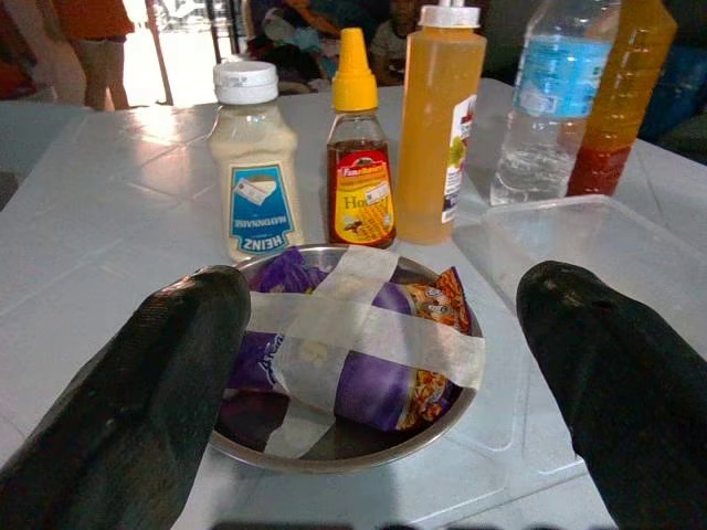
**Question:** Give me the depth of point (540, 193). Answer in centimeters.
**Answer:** 39.7

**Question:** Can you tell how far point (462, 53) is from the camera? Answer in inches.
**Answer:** 11.7

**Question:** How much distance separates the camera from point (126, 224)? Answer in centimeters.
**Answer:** 40.5

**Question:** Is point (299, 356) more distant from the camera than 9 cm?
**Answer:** yes

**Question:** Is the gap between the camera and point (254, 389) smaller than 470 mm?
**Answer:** yes

